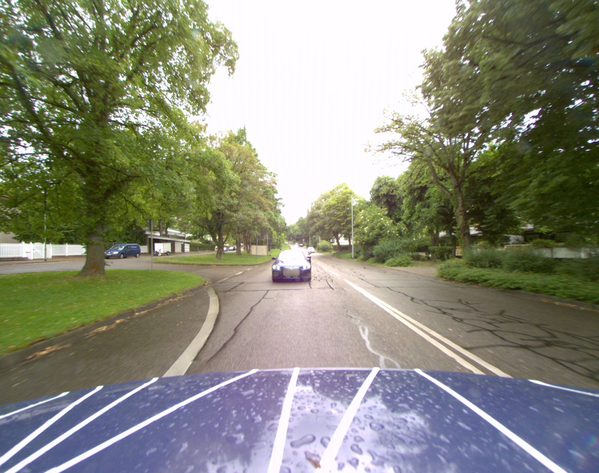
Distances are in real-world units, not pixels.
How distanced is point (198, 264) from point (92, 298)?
13738 millimetres

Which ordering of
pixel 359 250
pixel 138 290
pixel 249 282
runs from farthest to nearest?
pixel 359 250
pixel 249 282
pixel 138 290

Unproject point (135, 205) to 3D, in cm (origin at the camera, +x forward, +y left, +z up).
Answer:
(1325, 921, 173)

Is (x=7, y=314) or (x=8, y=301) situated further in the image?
(x=8, y=301)

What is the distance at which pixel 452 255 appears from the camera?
20289mm

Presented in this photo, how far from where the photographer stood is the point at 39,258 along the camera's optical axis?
23.4 metres

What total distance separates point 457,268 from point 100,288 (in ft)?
48.6

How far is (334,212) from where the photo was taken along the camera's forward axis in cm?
3821

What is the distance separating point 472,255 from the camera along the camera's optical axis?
437 inches

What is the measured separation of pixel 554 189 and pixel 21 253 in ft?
116

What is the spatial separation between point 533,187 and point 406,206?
17525 mm

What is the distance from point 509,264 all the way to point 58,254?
124ft

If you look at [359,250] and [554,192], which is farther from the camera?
[359,250]

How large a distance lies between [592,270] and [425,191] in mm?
17769

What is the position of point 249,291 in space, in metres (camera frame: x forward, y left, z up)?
(9.12, 1.94, -2.18)

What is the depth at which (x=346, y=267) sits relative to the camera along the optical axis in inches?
753

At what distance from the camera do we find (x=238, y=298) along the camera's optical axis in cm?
802

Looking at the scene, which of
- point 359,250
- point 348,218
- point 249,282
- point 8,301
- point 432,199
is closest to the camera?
point 8,301

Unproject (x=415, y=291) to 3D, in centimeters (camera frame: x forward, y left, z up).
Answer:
(857, -424, -202)

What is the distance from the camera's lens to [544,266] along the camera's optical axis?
8.33 m

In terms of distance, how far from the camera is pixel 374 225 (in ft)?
73.7

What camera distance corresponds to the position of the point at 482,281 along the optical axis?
9.07 m

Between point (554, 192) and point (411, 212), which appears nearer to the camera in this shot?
point (554, 192)
